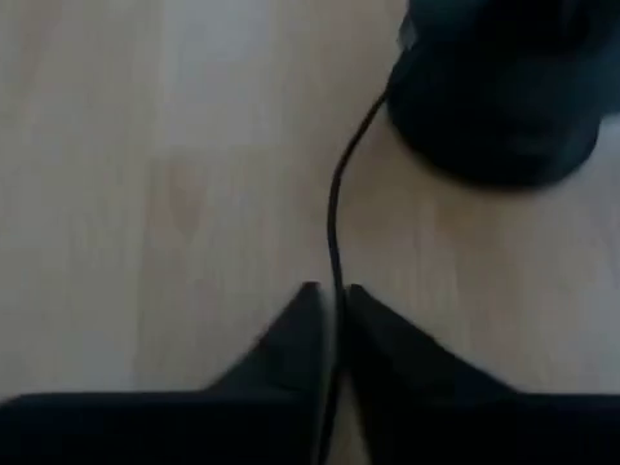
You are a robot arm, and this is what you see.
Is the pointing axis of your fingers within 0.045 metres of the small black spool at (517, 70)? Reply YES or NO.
NO
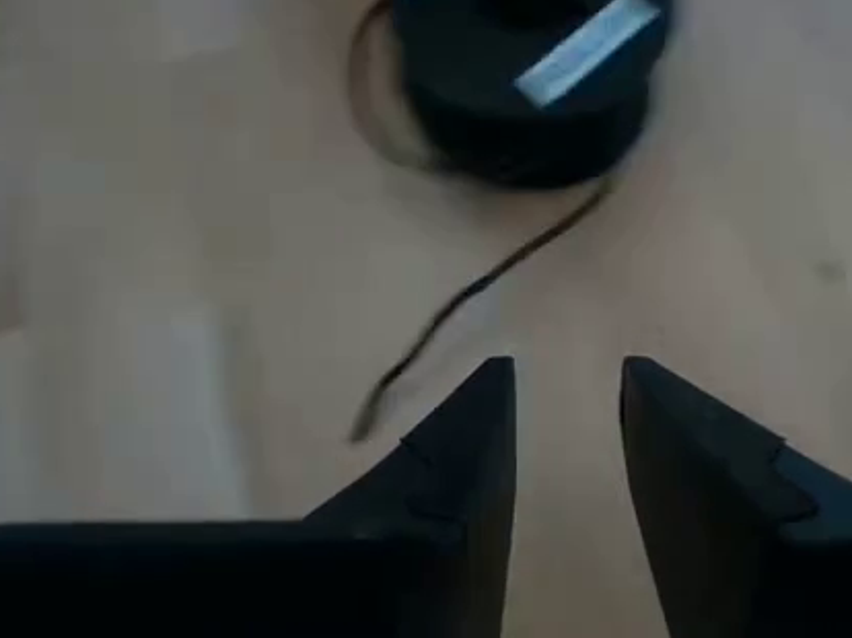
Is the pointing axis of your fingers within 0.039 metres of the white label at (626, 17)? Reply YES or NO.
NO
